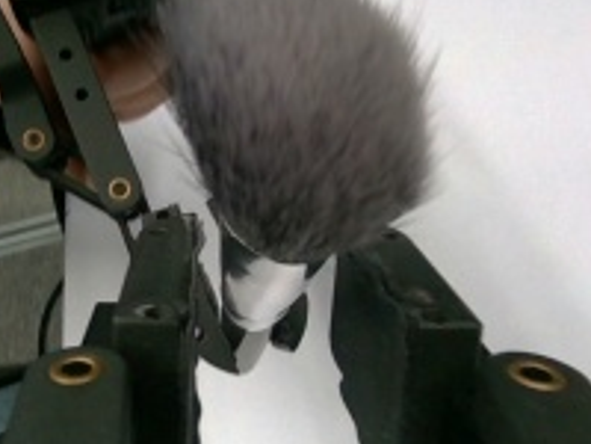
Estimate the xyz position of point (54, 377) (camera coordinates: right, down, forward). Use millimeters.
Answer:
(-26, 17, 68)

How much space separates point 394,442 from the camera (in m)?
0.079

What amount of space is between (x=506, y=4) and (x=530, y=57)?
57 mm

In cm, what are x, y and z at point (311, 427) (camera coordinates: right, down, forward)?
(0.5, 7.7, 24.3)

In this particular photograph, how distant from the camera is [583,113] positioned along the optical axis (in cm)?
33.2

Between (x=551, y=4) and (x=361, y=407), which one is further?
(x=551, y=4)

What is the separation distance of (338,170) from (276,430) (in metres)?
0.196

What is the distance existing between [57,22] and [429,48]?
27.4cm

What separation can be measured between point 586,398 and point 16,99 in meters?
0.137

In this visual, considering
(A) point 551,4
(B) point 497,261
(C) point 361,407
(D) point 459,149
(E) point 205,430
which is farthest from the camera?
(A) point 551,4

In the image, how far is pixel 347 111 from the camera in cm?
6.6

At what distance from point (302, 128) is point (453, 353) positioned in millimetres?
31

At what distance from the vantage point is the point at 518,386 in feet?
0.233

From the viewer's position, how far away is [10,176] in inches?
55.44

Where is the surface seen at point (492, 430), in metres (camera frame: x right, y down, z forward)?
(0.019, 0.021, 0.068)

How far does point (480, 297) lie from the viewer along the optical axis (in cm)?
27.0

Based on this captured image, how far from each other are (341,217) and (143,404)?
32 mm

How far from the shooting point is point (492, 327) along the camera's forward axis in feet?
0.856

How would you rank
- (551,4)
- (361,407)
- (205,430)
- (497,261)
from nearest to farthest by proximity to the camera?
(361,407) < (205,430) < (497,261) < (551,4)

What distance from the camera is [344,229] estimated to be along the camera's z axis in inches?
2.78

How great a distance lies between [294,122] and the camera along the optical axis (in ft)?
0.213

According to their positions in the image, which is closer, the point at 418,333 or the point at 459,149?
the point at 418,333

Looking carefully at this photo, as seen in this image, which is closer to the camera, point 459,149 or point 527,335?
point 527,335
